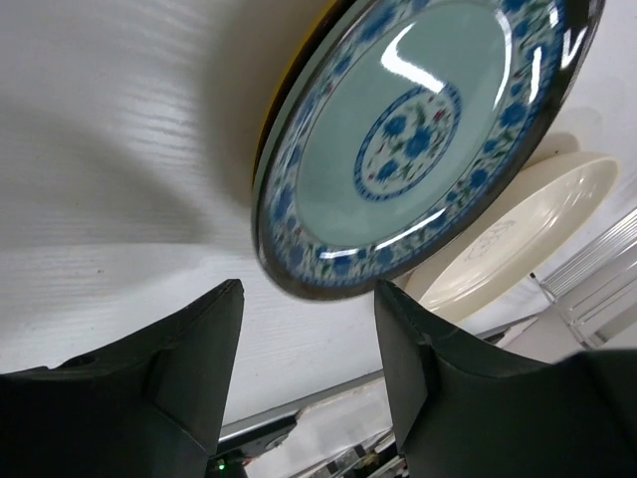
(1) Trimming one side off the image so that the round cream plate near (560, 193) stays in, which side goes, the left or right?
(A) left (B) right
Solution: (A) left
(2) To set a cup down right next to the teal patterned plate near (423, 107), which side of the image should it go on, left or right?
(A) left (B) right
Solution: (B) right
